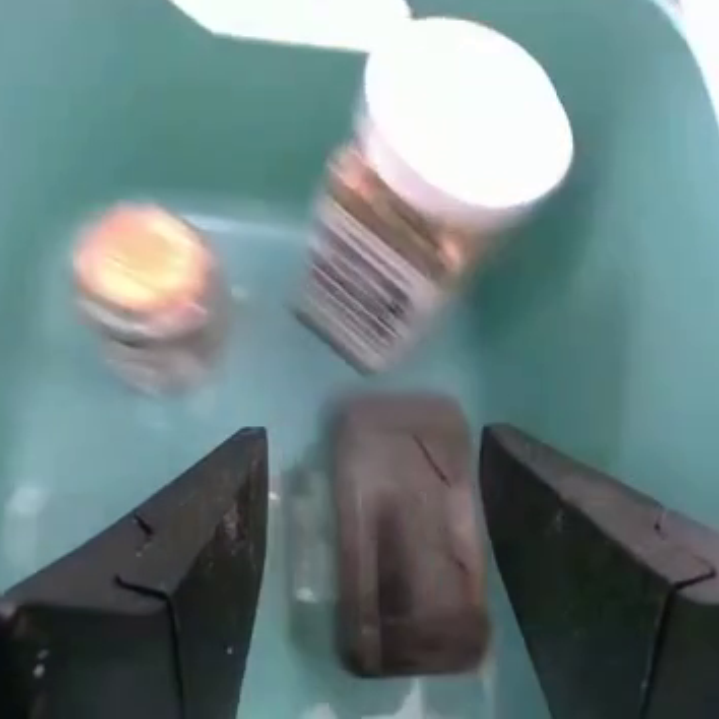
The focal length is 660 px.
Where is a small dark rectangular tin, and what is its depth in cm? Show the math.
Position in the image: (401, 525)
Opposite edges: (404, 395), (414, 675)
Size in the image = sqrt((414 - 404)**2 + (675 - 395)**2) = 280 px
Real size ~ 7.3 cm
Distance from the camera = focal length * real size / size in the image = 660 * 7.3 / 280 = 17.2 cm
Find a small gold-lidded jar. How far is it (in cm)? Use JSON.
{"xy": [149, 275], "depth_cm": 16.8}
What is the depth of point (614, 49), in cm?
16.0
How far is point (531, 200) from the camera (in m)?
0.142
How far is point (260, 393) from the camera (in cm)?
22.6
